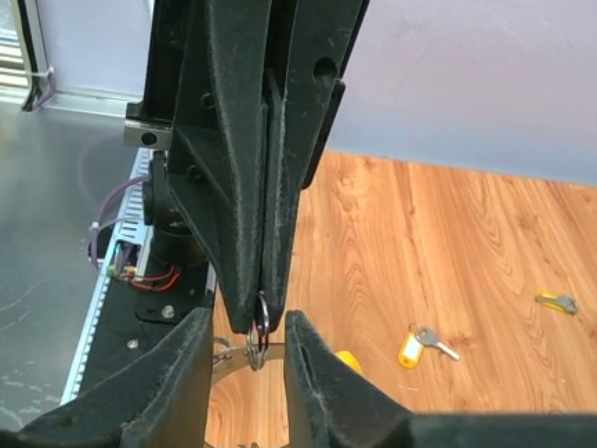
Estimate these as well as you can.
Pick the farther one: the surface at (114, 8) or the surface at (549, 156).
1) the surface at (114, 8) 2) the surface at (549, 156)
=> 2)
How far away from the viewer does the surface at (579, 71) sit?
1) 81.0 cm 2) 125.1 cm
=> 1)
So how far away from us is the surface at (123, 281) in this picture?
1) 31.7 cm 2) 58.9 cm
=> 2)
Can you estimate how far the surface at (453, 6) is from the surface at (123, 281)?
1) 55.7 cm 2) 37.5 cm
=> 1)
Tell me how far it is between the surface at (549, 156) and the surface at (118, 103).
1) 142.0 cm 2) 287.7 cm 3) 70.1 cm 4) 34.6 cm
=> 3)
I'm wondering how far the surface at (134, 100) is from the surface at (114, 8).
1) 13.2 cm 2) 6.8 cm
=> 1)
